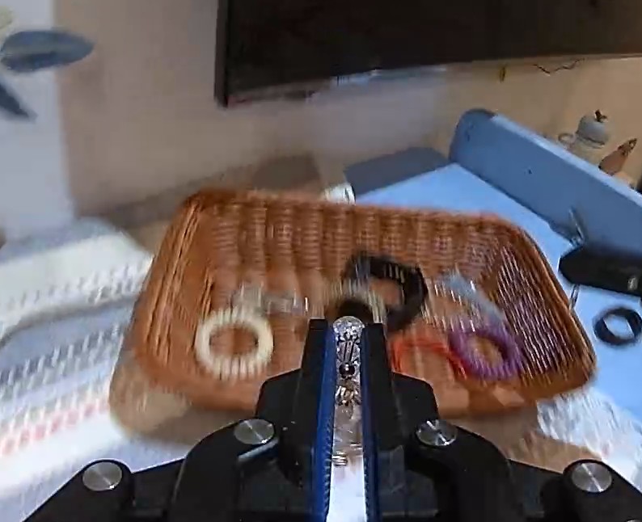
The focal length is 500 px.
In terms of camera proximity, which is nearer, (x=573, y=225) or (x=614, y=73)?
(x=573, y=225)

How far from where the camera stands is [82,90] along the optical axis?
329 millimetres

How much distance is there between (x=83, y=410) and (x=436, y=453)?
0.289 meters

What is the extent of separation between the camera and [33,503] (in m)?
0.238

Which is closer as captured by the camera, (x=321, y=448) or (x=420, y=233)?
(x=321, y=448)

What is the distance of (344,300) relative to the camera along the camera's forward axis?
0.337 meters

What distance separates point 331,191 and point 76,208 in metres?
0.237

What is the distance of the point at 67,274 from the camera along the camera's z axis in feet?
1.163

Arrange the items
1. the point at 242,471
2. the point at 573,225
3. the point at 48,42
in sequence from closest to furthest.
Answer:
the point at 242,471 < the point at 48,42 < the point at 573,225

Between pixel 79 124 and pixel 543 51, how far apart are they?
1.581 feet

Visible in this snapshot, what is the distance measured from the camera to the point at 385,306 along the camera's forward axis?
1.090 feet

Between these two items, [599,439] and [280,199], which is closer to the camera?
[599,439]

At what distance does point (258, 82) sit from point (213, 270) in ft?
0.520

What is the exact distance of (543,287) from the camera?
1.152 ft

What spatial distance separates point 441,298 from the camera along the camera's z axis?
0.392m

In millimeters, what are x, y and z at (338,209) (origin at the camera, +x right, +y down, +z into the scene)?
(14, -41, 398)

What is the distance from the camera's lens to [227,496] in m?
0.069

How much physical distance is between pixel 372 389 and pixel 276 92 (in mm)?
256

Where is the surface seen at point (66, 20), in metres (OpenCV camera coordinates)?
(-0.183, -0.163, 0.287)

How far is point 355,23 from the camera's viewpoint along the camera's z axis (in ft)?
1.035

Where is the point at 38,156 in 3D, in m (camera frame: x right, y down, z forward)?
(-0.221, -0.075, 0.336)

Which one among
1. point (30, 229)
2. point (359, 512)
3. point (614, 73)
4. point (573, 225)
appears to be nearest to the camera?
point (359, 512)

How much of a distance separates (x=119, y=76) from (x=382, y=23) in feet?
0.668
